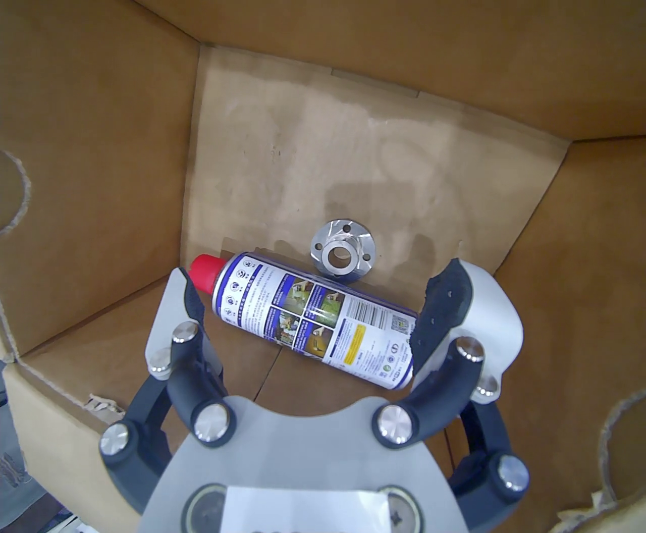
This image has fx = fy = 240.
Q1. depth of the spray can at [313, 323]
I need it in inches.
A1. 6.8 in or so.

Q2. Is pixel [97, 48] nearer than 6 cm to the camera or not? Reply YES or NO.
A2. NO

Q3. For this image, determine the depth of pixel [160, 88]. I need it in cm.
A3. Pixel [160, 88] sits about 16.8 cm away.

